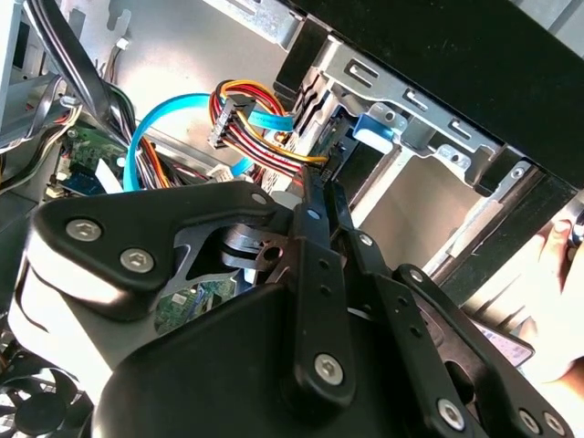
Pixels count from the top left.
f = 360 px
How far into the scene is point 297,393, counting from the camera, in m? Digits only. 0.061
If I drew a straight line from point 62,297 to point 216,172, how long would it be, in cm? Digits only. 20.0
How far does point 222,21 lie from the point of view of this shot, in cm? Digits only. 26.9
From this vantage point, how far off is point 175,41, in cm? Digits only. 27.5
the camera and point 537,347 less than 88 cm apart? Yes
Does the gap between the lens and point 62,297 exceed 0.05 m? Yes
